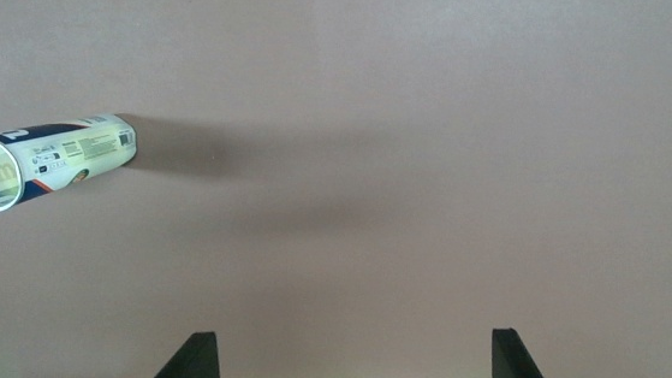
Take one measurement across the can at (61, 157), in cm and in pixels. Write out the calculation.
Physical span: about 7.2 cm
Edge pixels: (49, 124), (71, 184)
Span in pixels = sqrt((71 - 49)^2 + (184 - 124)^2) = 64 px
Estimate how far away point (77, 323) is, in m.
0.72
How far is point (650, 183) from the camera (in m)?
0.62
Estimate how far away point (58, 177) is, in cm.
48.6
